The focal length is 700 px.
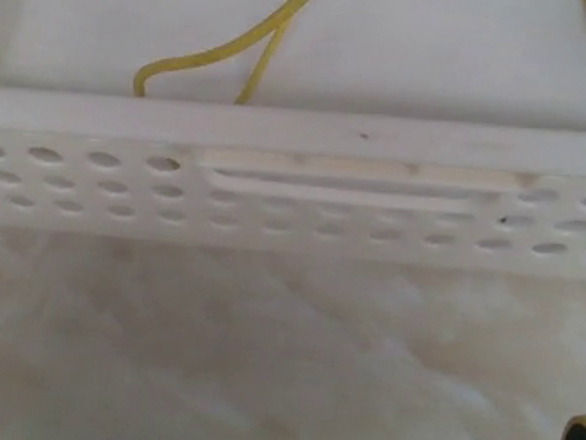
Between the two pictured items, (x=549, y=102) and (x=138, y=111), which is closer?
(x=138, y=111)

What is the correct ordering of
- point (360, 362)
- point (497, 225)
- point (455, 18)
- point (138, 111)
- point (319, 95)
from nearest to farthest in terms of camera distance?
point (138, 111) → point (497, 225) → point (360, 362) → point (319, 95) → point (455, 18)

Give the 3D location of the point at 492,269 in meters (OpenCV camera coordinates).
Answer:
(0.057, 0.014, 0.214)

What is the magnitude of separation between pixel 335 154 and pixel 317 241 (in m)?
0.063

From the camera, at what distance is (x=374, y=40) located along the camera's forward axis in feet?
0.857

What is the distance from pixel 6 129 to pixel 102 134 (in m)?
0.021

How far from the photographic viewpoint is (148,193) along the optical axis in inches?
7.01

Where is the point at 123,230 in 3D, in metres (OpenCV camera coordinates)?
(-0.051, 0.003, 0.207)

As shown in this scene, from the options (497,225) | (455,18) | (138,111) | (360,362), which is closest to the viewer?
(138,111)

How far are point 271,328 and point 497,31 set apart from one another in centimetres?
14.2

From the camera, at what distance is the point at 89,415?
0.626 feet

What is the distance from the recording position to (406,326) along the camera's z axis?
21.2cm

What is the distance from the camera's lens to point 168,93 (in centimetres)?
24.4

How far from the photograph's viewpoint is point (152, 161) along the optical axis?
0.162 meters

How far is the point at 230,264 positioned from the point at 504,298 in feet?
0.270

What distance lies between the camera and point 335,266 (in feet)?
0.719

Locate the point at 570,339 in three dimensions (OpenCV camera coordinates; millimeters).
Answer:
(79, 34, 215)

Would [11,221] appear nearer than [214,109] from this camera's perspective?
No

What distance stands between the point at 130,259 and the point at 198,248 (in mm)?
21

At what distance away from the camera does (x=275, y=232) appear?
0.651 feet

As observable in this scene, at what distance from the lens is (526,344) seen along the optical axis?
213 millimetres

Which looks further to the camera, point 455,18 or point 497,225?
point 455,18

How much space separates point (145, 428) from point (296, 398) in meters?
0.043
